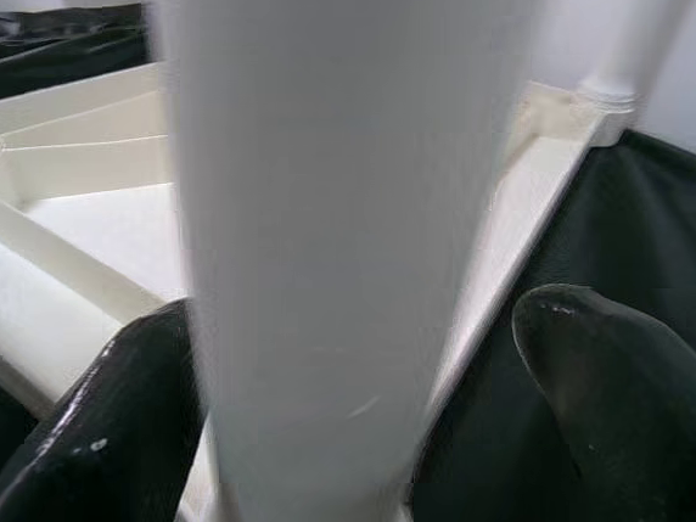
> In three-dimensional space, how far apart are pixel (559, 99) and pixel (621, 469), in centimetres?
About 43.1 centimetres.
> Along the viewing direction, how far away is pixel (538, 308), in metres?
About 0.093 metres.
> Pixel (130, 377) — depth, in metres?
About 0.063 metres.
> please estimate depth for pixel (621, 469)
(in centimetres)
About 6.8 centimetres.
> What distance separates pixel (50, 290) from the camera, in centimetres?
About 17.9 centimetres.
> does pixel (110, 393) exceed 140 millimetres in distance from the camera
No.
